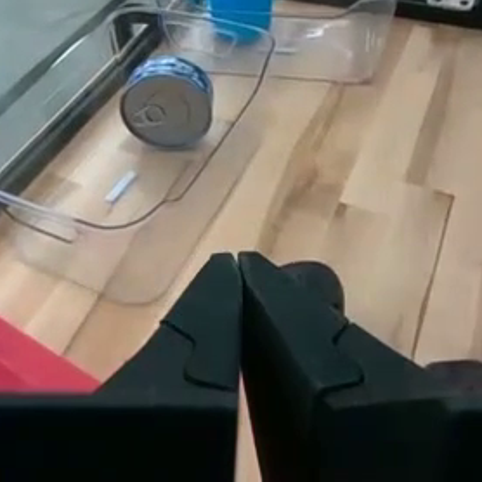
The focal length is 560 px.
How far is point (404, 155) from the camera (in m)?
0.52
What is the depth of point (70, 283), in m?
0.45
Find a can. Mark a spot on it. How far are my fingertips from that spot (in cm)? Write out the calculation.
Where the fingertips would meet: at (239, 273), depth ~ 11.0 cm
Can: at (167, 99), depth ~ 50.9 cm
Forward = object depth - fingertip depth = 50.9 - 11.0 = 39.9 cm
Right of the fingertips ~ -2.8 cm
Down from the fingertips ~ -8.7 cm
Straight-line distance = sqrt(forward**2 + right**2 + down**2) = sqrt(39.9**2 + (-2.8)**2 + (-8.7)**2) = 40.9 cm
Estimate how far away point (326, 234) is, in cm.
46.2
